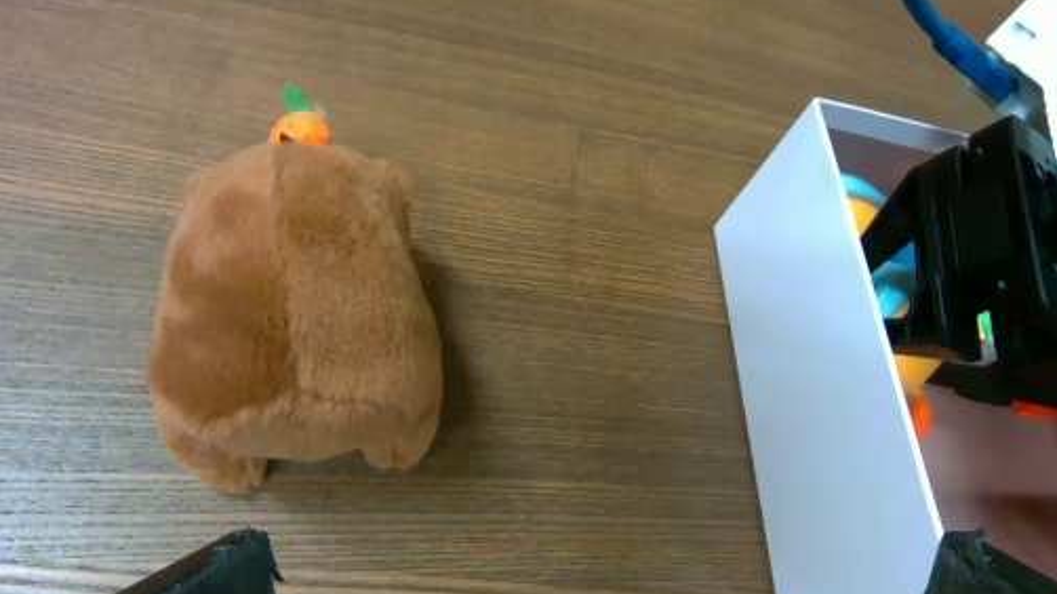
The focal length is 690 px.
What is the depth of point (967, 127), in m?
0.466
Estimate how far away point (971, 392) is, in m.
0.282
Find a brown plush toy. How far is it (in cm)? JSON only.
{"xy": [297, 342], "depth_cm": 17.4}
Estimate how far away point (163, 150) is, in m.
0.269
